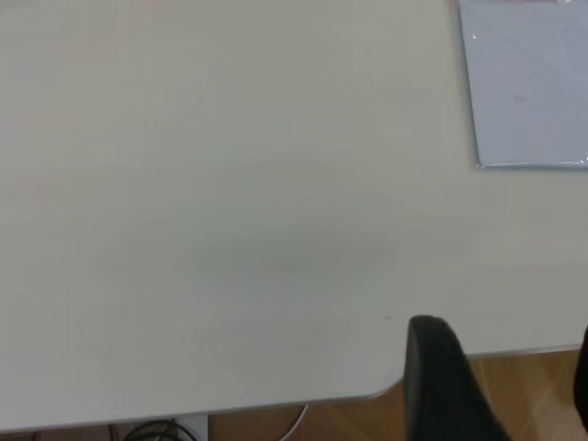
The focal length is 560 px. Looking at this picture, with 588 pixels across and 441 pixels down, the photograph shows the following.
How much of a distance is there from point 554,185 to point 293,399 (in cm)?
30.0

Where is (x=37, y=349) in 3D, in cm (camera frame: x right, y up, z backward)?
(-20.6, -9.6, -44.6)

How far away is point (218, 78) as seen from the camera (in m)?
0.56

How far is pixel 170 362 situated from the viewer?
44.2cm

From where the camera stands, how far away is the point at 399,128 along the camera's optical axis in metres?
0.54

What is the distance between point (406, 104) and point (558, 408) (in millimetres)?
1058

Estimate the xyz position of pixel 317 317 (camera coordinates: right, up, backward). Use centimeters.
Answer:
(1.4, -7.4, -45.8)

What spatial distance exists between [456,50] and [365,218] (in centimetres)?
21.2

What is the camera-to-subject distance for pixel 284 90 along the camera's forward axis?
1.810 feet

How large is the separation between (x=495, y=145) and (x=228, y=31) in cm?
29.0

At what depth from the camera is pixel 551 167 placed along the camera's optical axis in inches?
20.40

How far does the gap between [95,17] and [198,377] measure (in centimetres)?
38.9

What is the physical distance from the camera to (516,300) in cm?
46.7

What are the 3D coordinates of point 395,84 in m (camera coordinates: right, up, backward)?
(0.093, 0.140, -0.554)

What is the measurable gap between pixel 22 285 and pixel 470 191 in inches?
15.42

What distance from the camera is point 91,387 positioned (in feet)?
1.43

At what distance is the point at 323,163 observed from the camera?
51.8 centimetres

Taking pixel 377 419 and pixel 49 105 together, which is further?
pixel 377 419

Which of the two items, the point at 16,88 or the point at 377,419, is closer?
the point at 16,88

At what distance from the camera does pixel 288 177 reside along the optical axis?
51.2 centimetres

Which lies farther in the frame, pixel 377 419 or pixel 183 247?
pixel 377 419
